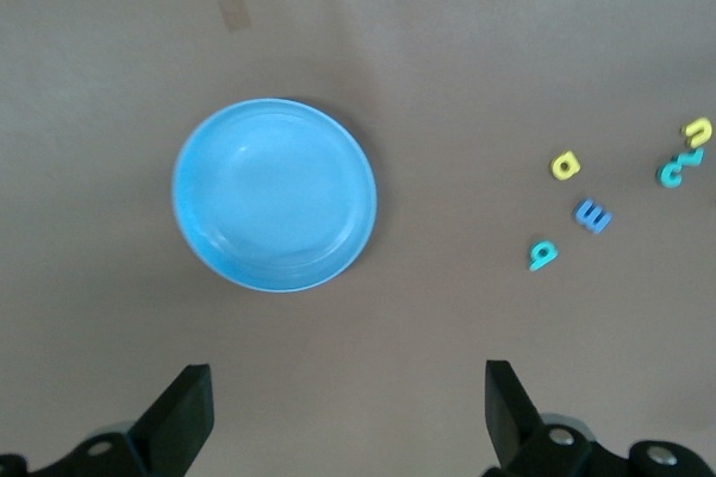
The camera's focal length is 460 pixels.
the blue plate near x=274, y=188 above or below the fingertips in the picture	above
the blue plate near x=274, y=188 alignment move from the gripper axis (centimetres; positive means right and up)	-9.7, 4.4
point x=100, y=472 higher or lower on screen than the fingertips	lower
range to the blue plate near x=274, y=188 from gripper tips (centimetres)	32.7
